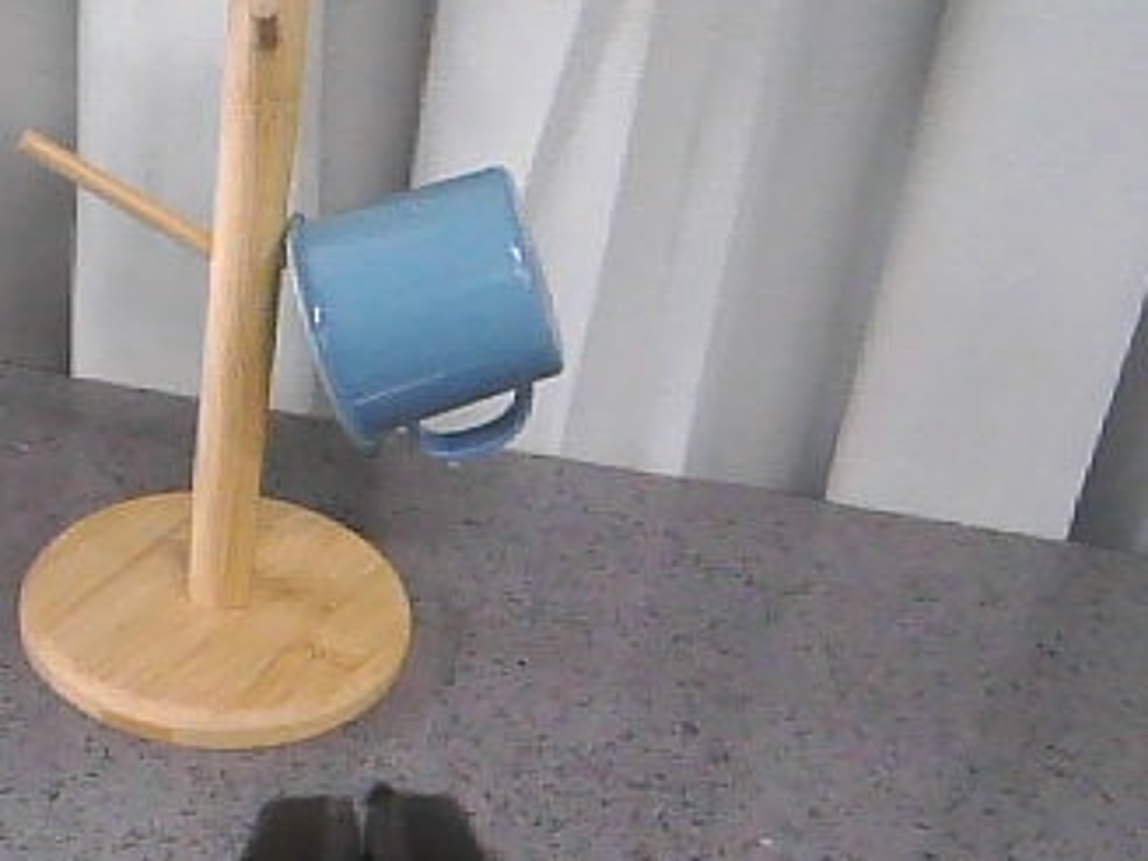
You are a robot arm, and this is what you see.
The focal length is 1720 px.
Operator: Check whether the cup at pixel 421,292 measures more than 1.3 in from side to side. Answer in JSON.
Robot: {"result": true}
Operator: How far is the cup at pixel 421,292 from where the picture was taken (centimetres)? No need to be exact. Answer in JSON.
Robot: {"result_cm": 49}
